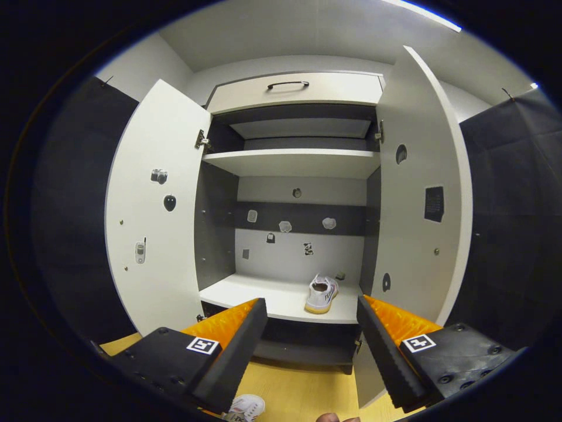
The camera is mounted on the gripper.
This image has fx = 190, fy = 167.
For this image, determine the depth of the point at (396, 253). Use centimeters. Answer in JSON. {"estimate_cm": 25.7}
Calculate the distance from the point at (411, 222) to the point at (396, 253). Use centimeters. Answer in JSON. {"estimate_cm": 7.8}
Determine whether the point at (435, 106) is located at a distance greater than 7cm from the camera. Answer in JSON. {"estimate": true}
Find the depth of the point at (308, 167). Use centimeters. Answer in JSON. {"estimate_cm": 55.2}
